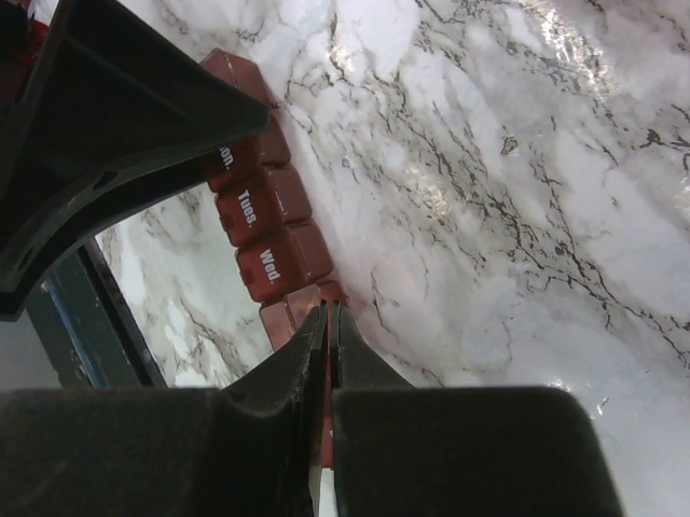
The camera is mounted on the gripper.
[INFO] less depth (pixel (220, 233) vs pixel (41, 348)): pixel (220, 233)
[INFO] which nearer pixel (113, 349) vs pixel (132, 441): pixel (132, 441)
[INFO] sensor-to-pixel (188, 72) distance (metres): 0.162
[INFO] closer one (pixel (404, 72), pixel (198, 162)): pixel (404, 72)
[INFO] 3D distance between pixel (220, 233) and pixel (113, 349) (metres): 0.172
[INFO] distance between pixel (41, 348) and pixel (188, 72) (metres): 0.371
